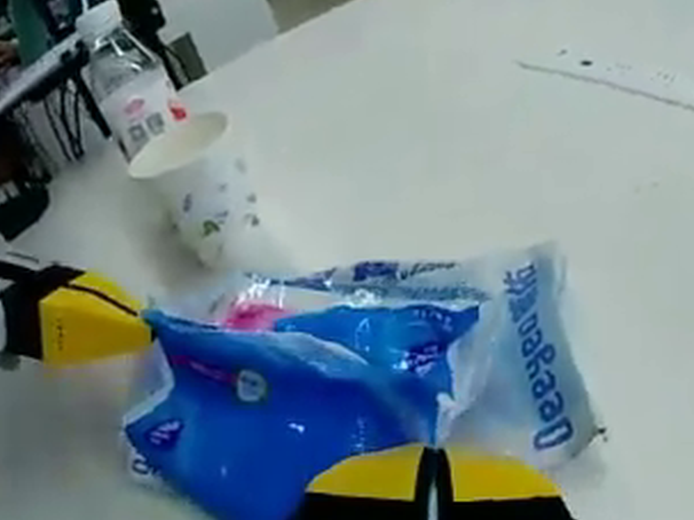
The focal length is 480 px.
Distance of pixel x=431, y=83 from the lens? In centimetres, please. Around 40.7 cm.
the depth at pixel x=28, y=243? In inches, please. Around 18.4 in.
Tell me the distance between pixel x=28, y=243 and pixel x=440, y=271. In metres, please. Around 0.479 m.
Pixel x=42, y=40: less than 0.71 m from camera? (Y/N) N.
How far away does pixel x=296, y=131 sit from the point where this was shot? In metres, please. Around 0.419 m.
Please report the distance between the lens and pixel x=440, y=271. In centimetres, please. Around 23.0 cm.
